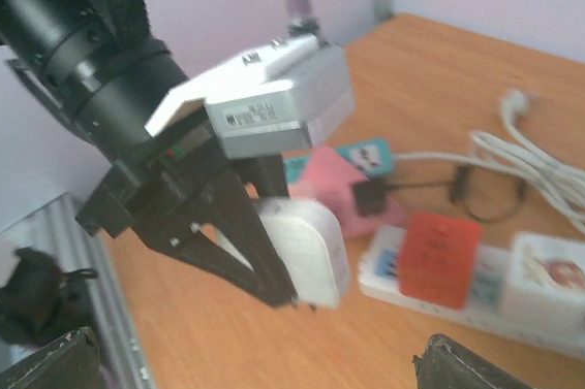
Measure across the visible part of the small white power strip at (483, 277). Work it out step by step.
Real size ≈ 7.9 cm
Endpoints: (469, 325), (492, 248)
Size in the image = √((492 - 469)² + (325 - 248)²) = 80 px
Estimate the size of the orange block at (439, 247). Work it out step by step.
Real size ≈ 8.1 cm
Endpoints: (428, 301), (446, 217)
Size in the image = √((446 - 428)² + (301 - 217)²) = 86 px
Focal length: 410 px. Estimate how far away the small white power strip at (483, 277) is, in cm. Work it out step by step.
Distance = focal length · real size / size in the image = 410 · 7.9 / 80 = 40.5 cm
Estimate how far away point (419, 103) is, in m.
0.607
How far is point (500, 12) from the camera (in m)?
0.624
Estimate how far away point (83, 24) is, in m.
0.168
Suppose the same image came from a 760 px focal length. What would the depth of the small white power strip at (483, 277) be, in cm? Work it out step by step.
Distance = focal length · real size / size in the image = 760 · 7.9 / 80 = 75.0 cm
